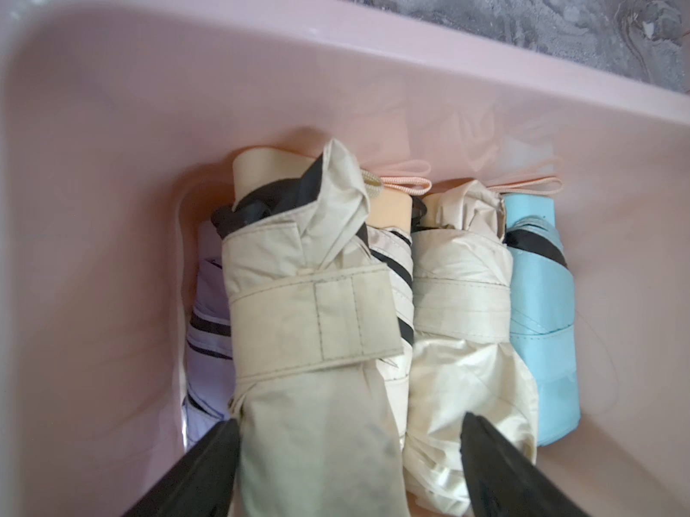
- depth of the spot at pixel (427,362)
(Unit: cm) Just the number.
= 15.7
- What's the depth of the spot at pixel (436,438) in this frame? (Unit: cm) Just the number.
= 15.0
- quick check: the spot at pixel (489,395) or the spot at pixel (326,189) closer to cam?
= spot at pixel (326,189)
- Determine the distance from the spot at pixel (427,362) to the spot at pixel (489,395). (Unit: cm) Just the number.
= 3.6
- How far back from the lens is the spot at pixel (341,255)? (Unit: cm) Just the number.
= 9.4
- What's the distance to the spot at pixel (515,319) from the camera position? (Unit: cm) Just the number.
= 17.9
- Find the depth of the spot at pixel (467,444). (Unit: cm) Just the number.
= 8.7
